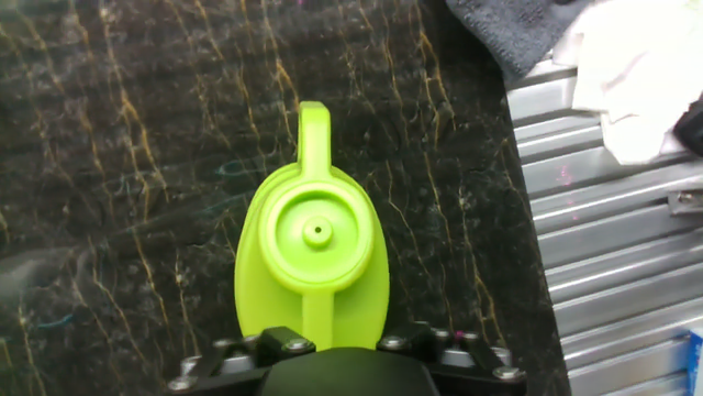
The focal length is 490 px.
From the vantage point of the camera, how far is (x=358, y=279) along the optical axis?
1.160 feet

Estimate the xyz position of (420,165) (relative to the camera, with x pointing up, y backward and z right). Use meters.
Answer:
(0.029, -0.509, 0.067)

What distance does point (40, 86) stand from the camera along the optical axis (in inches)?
18.03

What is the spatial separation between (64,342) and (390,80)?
1.326 ft

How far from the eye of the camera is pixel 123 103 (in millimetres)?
468

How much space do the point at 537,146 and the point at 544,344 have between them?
0.214 m

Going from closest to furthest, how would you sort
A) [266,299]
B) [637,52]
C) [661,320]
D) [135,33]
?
[266,299], [135,33], [637,52], [661,320]

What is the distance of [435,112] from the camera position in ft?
1.668

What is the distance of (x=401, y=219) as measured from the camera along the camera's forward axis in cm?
51.1

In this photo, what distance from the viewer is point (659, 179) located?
549 mm

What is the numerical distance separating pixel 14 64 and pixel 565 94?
538 millimetres

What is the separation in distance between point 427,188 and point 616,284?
24.2 cm

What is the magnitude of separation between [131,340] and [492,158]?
15.89 inches

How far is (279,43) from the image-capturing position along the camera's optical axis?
484mm

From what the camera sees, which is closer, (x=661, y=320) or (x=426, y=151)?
(x=426, y=151)

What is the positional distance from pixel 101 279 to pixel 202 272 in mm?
93

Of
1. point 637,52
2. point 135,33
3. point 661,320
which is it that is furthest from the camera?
point 661,320

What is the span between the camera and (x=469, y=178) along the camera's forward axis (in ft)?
1.697

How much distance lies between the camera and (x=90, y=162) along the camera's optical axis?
46.8 cm

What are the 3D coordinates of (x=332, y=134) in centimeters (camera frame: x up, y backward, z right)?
(5.9, -49.6, -2.2)

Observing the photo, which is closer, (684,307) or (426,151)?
(426,151)

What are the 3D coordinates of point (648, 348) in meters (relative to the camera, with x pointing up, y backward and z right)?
(-0.174, -0.562, 0.331)

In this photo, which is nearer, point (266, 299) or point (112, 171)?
point (266, 299)
